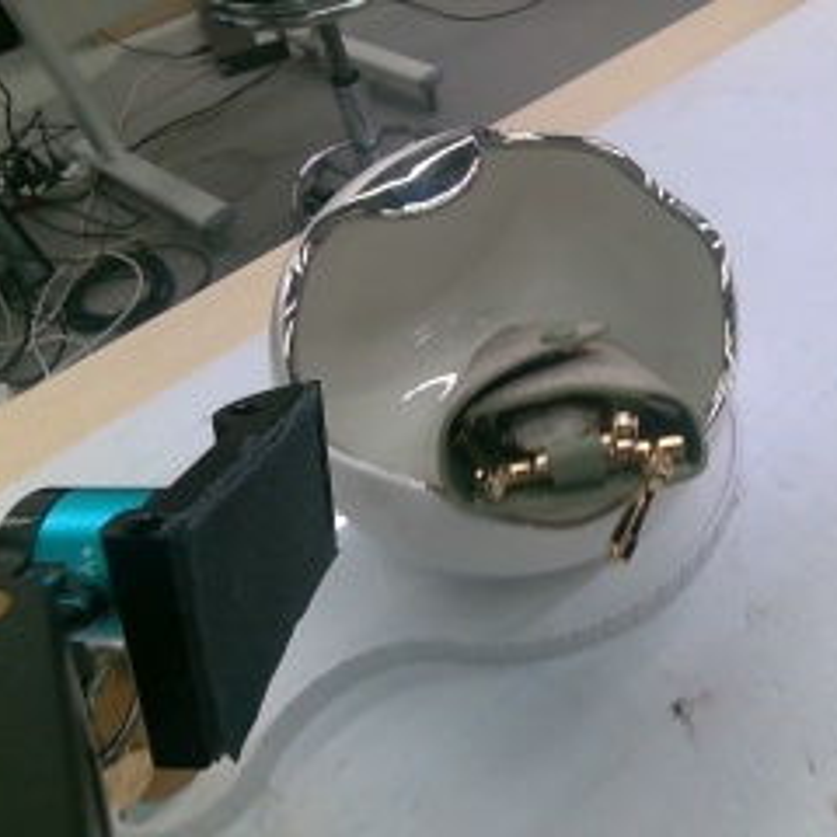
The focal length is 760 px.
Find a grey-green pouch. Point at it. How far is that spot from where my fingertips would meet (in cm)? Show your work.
Where the fingertips would meet: at (609, 461), depth: about 11.2 cm
Grey-green pouch: at (549, 385), depth: about 16.7 cm
Ahead = object depth - fingertip depth = 16.7 - 11.2 = 5.5 cm
Right of the fingertips: about -0.8 cm
Down from the fingertips: about -1.4 cm
Straight-line distance = sqrt(ahead^2 + right^2 + down^2) = sqrt(5.5^2 + (-0.8)^2 + (-1.4)^2) = 5.7 cm
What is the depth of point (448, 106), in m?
1.704
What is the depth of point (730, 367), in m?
0.210
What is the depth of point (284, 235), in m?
1.462
